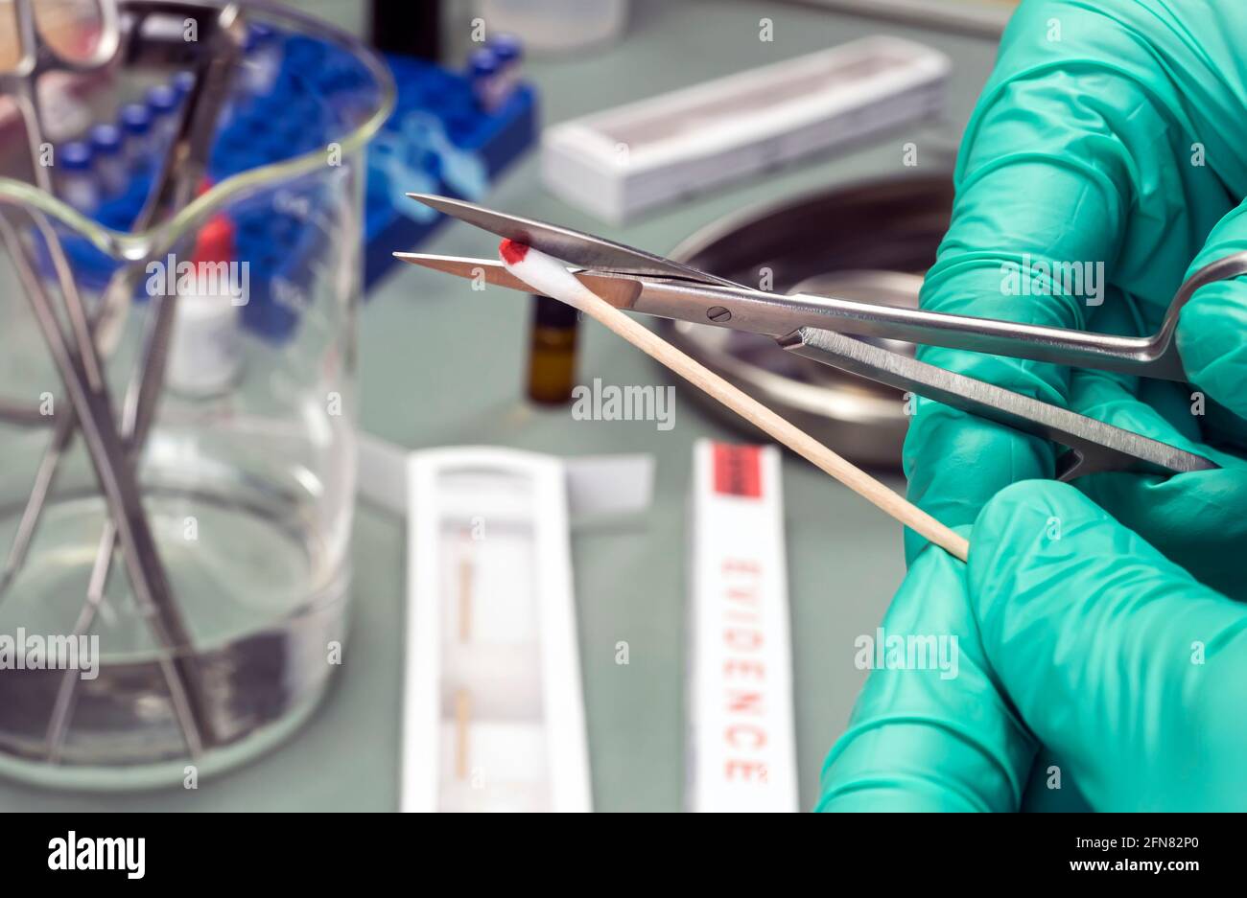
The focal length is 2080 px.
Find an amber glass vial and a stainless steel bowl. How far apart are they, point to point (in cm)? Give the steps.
Amber glass vial: pixel (552, 352), depth ~ 51.5 cm
Stainless steel bowl: pixel (821, 264), depth ~ 57.4 cm
Difference across the image ~ 7.7 cm
Depth difference = 57.4 - 51.5 = 5.9 cm
Total distance = sqrt(difference across the image**2 + depth difference**2) = sqrt(7.7**2 + 5.9**2) = 9.7 cm
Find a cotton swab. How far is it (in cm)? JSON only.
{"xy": [719, 390], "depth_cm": 32.1}
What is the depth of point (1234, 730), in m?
0.304
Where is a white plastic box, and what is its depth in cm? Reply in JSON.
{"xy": [740, 126], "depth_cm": 61.8}
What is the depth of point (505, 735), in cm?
43.9
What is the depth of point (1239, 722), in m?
0.304
